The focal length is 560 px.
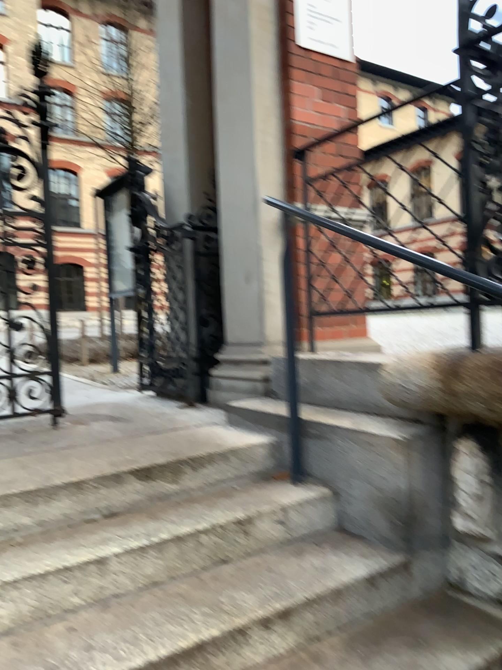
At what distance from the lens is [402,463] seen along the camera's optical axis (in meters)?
1.85

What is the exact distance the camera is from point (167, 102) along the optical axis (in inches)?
146

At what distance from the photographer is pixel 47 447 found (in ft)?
7.57

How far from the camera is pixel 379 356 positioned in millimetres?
2332

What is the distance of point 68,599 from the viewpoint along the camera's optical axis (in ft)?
4.95

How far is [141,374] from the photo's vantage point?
3887 mm

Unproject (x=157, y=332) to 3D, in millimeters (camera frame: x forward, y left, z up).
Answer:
(3797, 634, -32)

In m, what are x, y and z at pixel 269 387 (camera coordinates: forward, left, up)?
(2.79, -0.10, -0.30)

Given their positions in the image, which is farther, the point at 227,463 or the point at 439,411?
the point at 227,463

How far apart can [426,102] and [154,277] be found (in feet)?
7.20

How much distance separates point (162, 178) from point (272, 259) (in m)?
1.26

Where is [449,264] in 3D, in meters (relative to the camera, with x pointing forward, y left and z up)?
(2.01, -0.72, 0.23)

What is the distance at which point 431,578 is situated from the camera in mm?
1878

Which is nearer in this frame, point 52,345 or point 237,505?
point 237,505

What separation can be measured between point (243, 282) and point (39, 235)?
1.08m

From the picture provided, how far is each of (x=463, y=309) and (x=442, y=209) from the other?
0.38 m

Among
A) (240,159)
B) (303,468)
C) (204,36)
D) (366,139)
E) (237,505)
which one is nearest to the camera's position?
(237,505)

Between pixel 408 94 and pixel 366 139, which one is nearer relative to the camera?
pixel 408 94

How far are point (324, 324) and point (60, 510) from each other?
66.6 inches

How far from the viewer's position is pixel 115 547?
162 centimetres

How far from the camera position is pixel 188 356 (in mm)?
3578

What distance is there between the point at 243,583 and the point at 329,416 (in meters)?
0.72

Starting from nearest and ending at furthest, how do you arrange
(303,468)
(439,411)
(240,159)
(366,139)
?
(439,411) → (303,468) → (366,139) → (240,159)
